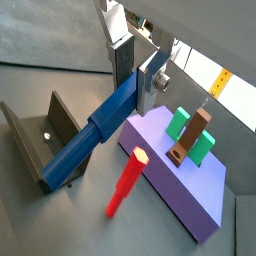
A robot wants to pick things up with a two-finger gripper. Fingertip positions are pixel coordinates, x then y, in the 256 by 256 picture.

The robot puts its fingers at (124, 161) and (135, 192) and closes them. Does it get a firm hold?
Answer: Yes

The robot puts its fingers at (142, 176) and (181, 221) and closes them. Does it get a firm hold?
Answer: No

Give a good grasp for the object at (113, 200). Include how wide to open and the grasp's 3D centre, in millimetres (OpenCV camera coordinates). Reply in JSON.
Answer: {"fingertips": [[117, 163], [142, 188]], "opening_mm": 42, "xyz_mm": [7, 49, 212]}

